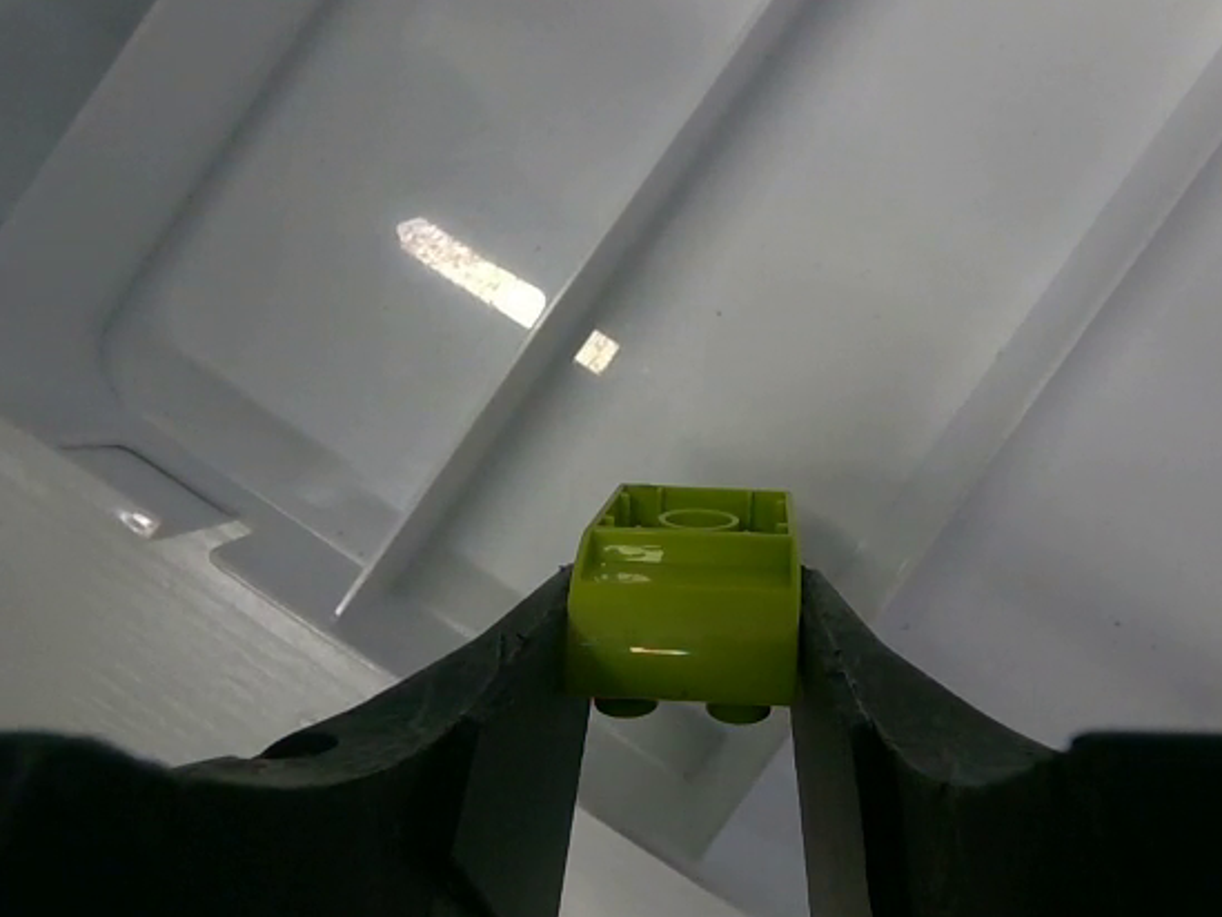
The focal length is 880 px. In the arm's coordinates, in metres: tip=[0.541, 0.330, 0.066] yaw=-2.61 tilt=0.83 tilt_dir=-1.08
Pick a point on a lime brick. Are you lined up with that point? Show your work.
Lime brick: at (686, 604)
Where the gripper would land if it went straight down: (690, 586)
Offset right in the picture: about -0.001 m
Offset up in the picture: about 0.002 m
Picture right, in the arm's axes = (cos(yaw), sin(yaw)) = (cos(-2.61), sin(-2.61)) = (-0.862, -0.507)
Picture up, in the arm's axes = (-sin(yaw), cos(yaw)) = (0.507, -0.862)
Move = offset right * picture right + offset up * picture up = -0.001 * (-0.862, -0.507) + 0.002 * (0.507, -0.862) = (0.002, -0.001) m
Goal = tip + move = (0.541, 0.330) + (0.002, -0.001) = (0.543, 0.329) m
Distance to move = sqrt(0.002^2 + (-0.001)^2) = 0.002 m
Lined up (within 0.02 m)? 0.002 < 0.02, so yes
